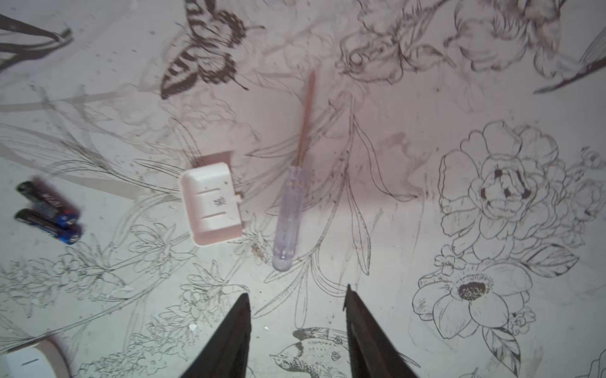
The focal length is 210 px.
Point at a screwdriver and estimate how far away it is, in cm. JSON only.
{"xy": [293, 189], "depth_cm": 17.0}
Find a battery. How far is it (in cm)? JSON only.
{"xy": [47, 203], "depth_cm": 15.8}
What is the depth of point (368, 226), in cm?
17.2
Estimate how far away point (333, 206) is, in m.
0.171
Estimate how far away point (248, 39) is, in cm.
16.3
